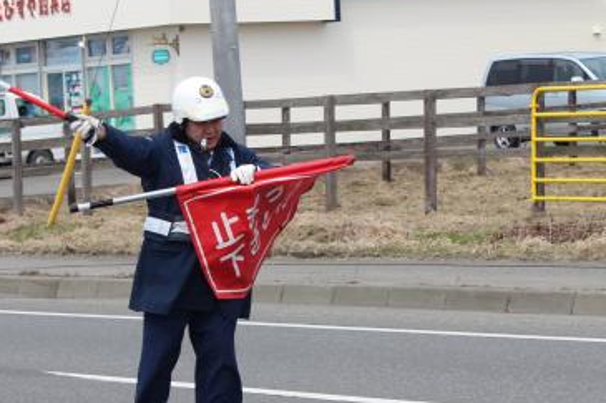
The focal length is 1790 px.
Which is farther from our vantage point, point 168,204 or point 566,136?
point 566,136

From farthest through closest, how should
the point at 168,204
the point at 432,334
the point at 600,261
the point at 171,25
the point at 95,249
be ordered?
the point at 171,25, the point at 95,249, the point at 600,261, the point at 432,334, the point at 168,204

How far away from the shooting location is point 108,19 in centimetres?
3848

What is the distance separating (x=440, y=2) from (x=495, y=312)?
26.1 metres

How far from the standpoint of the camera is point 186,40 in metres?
38.1

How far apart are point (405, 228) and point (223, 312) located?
1130 cm

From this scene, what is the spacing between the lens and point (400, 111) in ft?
140

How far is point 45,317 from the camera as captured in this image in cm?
1614

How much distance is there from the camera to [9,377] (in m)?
12.3

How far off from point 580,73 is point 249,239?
23412mm

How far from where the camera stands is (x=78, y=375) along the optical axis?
12237 millimetres

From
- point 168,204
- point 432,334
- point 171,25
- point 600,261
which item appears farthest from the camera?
point 171,25

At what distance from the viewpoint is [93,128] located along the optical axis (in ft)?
26.1

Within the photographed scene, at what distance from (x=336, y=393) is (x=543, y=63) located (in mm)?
21785

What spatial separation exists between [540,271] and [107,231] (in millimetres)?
7495

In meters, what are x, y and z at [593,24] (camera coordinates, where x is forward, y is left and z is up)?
(42.78, -6.96, 4.25)

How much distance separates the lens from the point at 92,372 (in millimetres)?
12377

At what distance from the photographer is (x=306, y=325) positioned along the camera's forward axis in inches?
572

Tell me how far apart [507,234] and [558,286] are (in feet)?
11.6

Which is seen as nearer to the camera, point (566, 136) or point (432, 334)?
point (432, 334)

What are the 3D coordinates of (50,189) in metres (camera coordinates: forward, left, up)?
(28.51, 4.02, 0.18)

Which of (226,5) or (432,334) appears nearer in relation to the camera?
(432,334)

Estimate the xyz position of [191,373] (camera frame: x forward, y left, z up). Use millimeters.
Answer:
(12180, 760, -1179)
